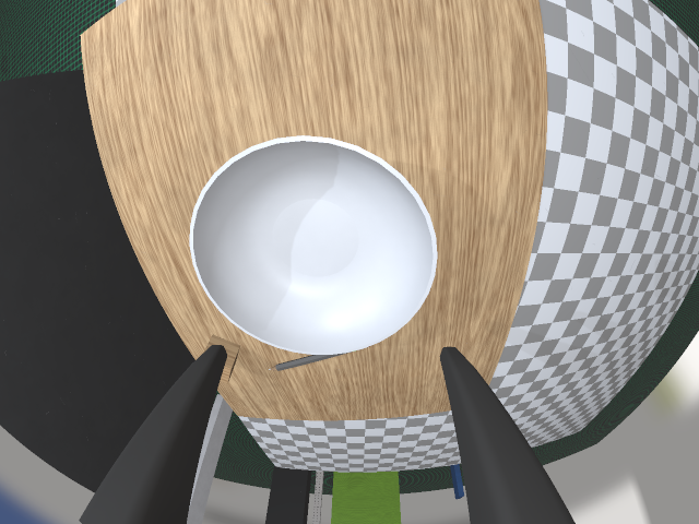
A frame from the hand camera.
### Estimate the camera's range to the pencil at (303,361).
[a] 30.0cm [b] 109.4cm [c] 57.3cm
[a]

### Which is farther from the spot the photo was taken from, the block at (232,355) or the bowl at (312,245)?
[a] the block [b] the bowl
[a]

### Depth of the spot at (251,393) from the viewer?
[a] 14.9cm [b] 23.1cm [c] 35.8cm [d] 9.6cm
[c]

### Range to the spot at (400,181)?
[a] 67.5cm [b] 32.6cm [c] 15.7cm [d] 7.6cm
[c]

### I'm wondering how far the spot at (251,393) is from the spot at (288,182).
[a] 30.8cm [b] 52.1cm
[a]

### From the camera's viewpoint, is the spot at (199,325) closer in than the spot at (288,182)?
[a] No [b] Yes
[a]

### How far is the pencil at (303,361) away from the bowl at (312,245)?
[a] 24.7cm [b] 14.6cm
[b]

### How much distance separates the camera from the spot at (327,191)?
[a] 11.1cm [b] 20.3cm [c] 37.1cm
[b]

